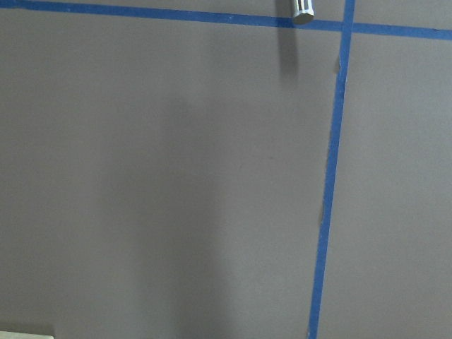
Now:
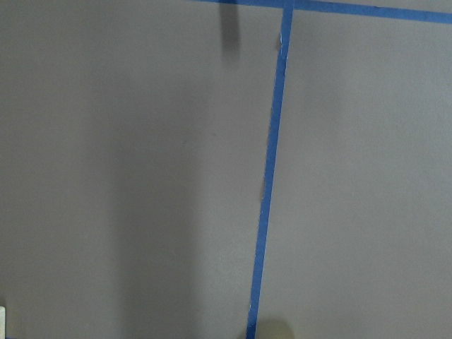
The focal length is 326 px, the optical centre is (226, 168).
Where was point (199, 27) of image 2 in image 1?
[257, 51]
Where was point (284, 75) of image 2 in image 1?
[343, 98]
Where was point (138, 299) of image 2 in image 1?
[192, 328]
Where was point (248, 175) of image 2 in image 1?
[307, 199]
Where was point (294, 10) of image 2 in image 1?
[353, 34]
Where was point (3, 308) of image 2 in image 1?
[51, 337]
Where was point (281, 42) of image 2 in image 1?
[339, 65]
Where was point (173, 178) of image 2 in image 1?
[229, 202]
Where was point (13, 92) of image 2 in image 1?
[68, 116]
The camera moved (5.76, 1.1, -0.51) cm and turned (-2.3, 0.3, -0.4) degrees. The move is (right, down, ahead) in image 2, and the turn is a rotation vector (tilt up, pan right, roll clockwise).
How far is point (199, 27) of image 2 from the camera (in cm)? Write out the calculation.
Same point in image 1: (257, 51)
Lens distortion: small
Corrected for the turn = (257, 51) rotated by (2.3, -0.3, 0.4) degrees = (257, 36)
Disparity in x = 257 - 199 = 58 px
Pixels from centre = 257 - 226 = 31 px
Depth = (focal length × move right - pixels from centre × move ahead) / disparity = (326 × 5.76 - 31 × (-0.51)) / 58 = (1877.76 - (-15.81)) / 58 = 1893.57 / 58 = 32.6 cm
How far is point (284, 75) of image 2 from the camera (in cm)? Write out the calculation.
Same point in image 1: (343, 98)
Lens distortion: small
Corrected for the turn = (343, 98) rotated by (2.3, -0.3, 0.4) degrees = (343, 85)
Disparity in x = 343 - 284 = 59 px
Pixels from centre = 343 - 226 = 117 px
Depth = (focal length × move right - pixels from centre × move ahead) / disparity = (326 × 5.76 - 117 × (-0.51)) / 59 = (1877.76 - (-59.67)) / 59 = 1937.43 / 59 = 32.8 cm
